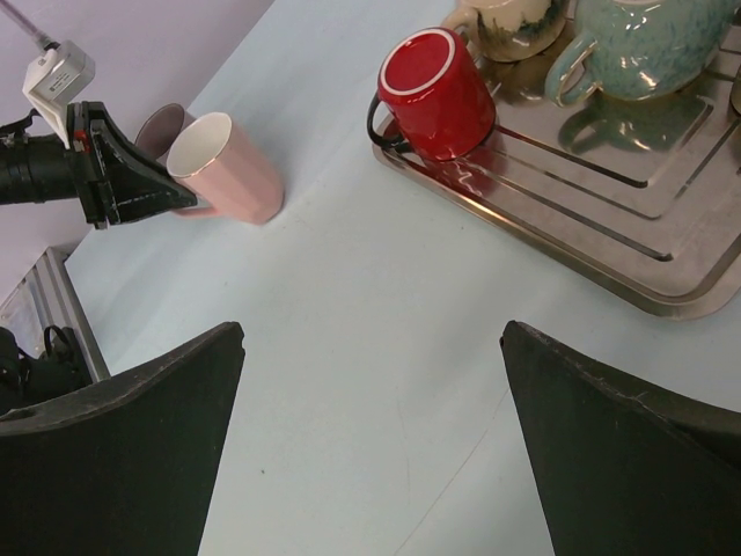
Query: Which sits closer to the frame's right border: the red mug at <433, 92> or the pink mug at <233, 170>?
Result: the red mug
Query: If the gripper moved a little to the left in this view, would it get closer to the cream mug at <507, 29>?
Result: no
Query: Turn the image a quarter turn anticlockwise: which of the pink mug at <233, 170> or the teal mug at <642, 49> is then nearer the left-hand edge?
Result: the teal mug
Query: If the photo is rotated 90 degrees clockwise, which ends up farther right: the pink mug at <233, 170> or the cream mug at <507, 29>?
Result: the cream mug
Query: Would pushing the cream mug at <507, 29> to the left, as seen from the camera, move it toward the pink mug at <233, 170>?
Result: yes
